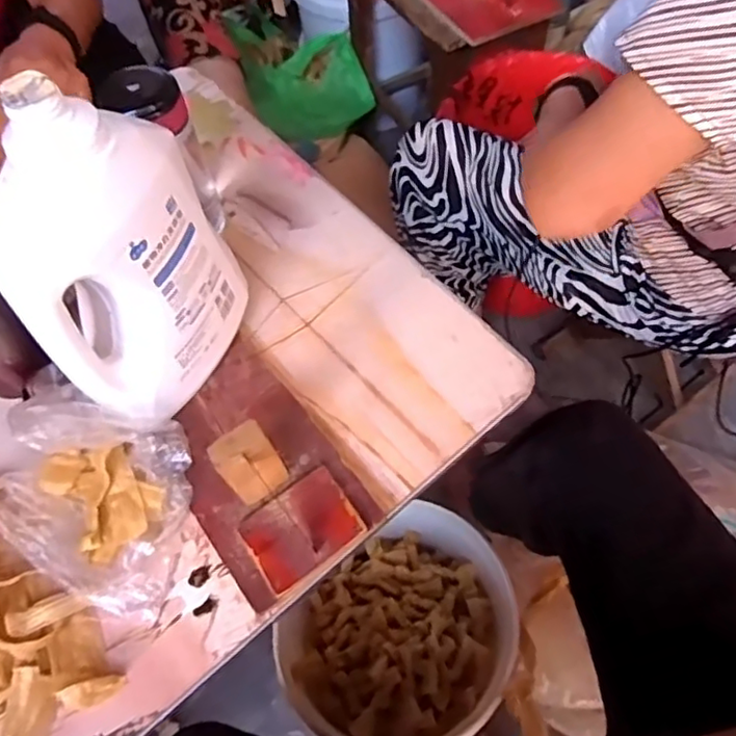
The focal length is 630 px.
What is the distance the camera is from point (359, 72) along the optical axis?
1.19m

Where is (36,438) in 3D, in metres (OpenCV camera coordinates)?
(-0.233, 0.049, 0.465)

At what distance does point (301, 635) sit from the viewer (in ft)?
2.63

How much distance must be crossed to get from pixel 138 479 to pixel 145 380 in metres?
0.08

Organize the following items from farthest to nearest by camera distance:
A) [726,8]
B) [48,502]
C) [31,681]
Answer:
[48,502] > [31,681] > [726,8]

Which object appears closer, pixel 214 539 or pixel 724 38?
pixel 724 38

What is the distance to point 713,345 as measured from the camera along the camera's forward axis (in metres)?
0.70

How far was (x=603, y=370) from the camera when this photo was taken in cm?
111.8

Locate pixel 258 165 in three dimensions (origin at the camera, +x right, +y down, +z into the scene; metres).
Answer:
(-0.121, -0.227, 0.706)

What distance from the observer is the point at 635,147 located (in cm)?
46.1

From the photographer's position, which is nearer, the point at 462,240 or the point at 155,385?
the point at 155,385

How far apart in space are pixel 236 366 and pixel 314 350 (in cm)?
7.1

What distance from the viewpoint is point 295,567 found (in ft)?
1.56

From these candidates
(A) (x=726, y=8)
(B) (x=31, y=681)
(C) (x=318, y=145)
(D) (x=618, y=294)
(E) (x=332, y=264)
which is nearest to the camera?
(A) (x=726, y=8)

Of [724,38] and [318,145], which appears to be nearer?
[724,38]

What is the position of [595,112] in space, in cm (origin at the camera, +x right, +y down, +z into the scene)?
(17.8, -20.0, 47.4)

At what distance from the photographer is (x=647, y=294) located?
0.69 metres

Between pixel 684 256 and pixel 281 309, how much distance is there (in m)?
0.43

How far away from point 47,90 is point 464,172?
0.53 m

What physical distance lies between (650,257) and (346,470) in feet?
1.38

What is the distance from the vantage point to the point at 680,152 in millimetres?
446

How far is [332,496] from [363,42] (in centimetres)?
98.6

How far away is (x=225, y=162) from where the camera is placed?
712mm
